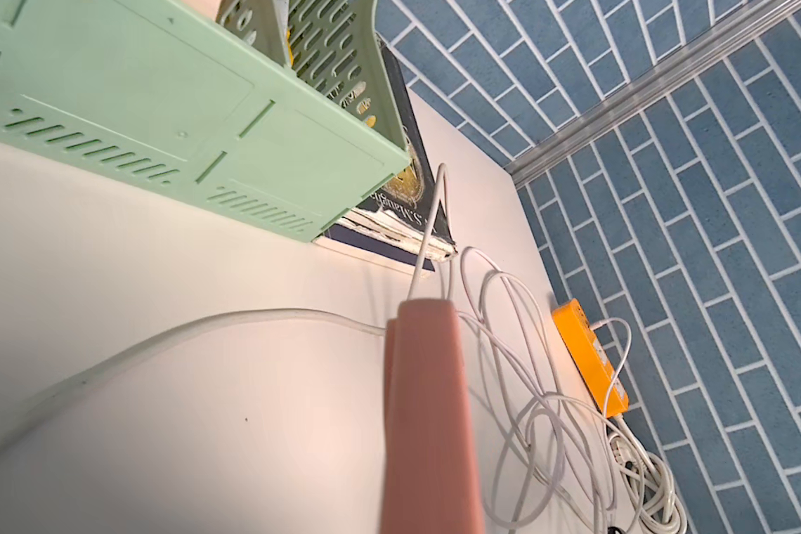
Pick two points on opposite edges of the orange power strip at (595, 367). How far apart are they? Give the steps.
Real size ≈ 15.2 cm
Edges: (562, 306), (620, 413)
Size in pixels = sqrt((620 - 562)^2 + (413 - 306)^2) = 122 px
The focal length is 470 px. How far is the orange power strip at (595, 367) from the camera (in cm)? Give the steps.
Distance from the camera = focal length * real size / size in pixels = 470 * 15.2 / 122 = 58.6 cm
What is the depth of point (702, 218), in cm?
63.7
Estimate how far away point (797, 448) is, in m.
0.556
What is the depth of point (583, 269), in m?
0.726
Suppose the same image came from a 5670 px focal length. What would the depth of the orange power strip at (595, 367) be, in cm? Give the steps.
Distance from the camera = focal length * real size / size in pixels = 5670 * 15.2 / 122 = 706.4 cm
